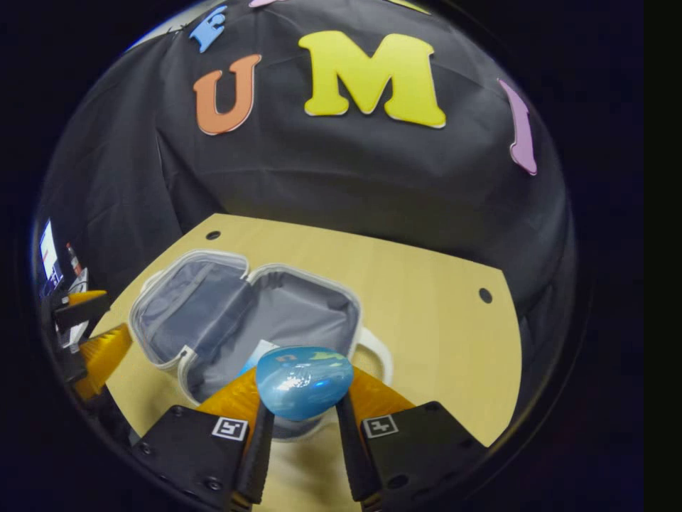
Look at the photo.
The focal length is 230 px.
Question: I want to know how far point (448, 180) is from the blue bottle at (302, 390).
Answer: 626 mm

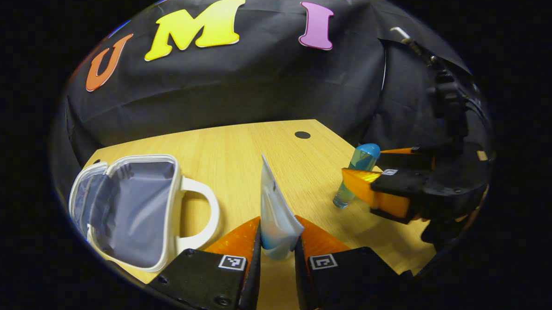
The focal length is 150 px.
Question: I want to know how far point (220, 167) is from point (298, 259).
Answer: 308 mm

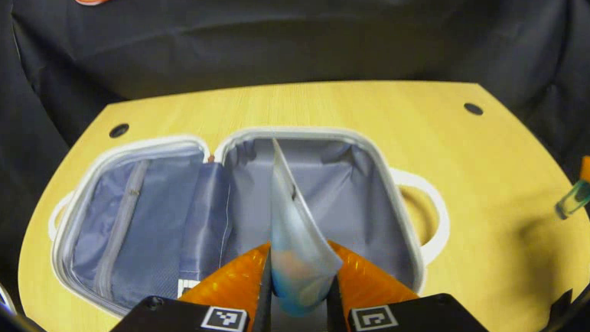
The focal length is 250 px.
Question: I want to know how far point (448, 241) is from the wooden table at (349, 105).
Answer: 356 mm

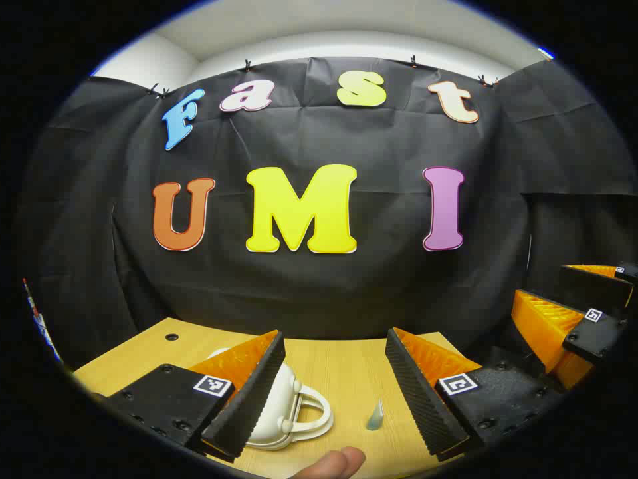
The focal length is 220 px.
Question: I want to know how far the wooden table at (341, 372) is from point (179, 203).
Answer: 785 mm

